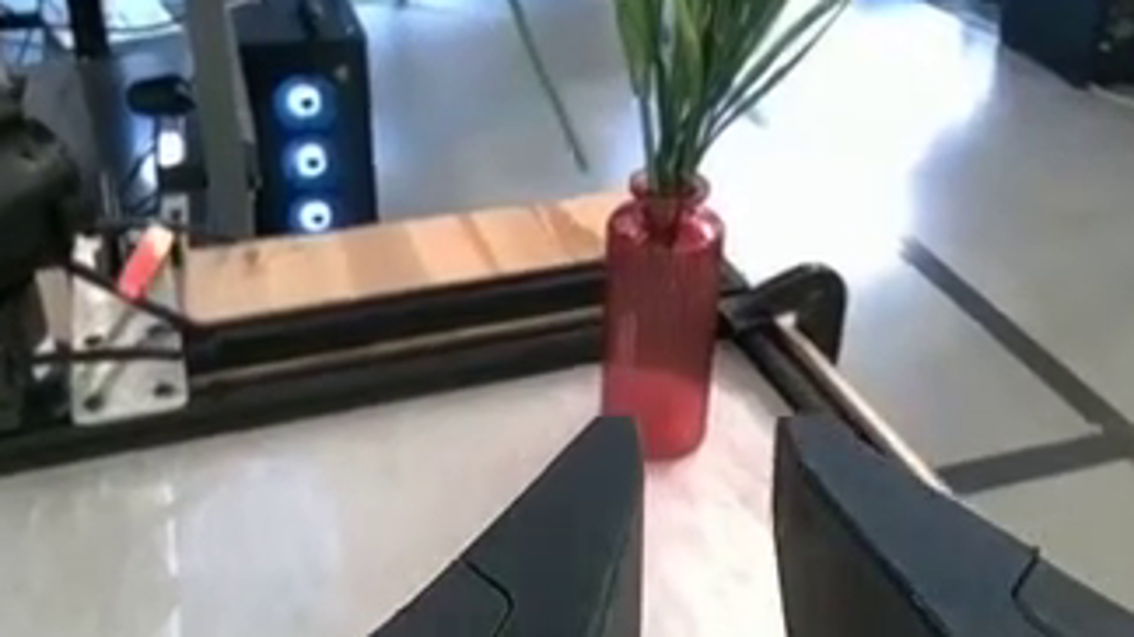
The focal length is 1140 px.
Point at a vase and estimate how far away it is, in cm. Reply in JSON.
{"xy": [659, 320], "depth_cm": 48.8}
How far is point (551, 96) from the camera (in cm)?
294.5
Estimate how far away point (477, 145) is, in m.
2.831
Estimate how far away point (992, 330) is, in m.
2.224
